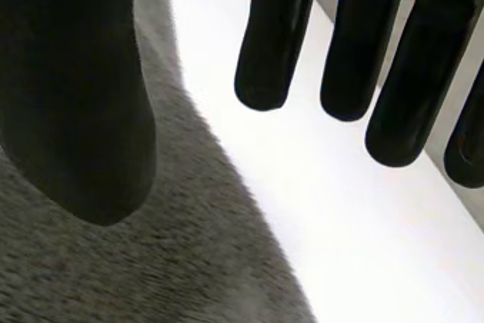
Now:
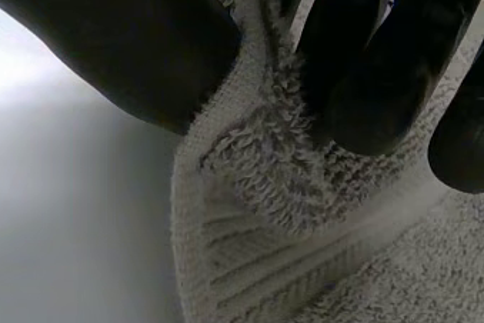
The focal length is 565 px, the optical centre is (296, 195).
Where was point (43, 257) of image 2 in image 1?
out of view
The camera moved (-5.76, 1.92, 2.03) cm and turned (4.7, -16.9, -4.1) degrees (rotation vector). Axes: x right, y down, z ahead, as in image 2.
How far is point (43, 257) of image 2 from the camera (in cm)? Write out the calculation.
Match in image 1: out of view, so can't triangulate
Estimated depth: about 19.7 cm
